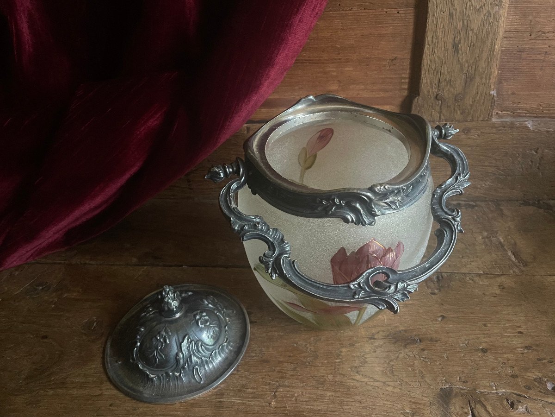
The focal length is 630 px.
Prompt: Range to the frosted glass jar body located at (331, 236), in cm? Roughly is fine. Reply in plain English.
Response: Its depth is about 47 cm.

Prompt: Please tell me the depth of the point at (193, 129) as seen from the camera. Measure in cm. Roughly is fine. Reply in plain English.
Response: It's 56 cm away.

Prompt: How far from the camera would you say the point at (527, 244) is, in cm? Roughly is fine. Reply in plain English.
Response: It's roughly 62 cm from the lens.

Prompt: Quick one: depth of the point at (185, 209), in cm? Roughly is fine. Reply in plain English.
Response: 71 cm or so.

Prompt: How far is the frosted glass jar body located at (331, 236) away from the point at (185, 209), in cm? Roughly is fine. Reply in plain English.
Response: They're about 27 cm apart.

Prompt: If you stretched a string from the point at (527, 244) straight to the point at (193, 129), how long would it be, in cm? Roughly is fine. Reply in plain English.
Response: About 34 cm.

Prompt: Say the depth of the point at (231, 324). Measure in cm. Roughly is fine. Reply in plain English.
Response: It's 56 cm away.

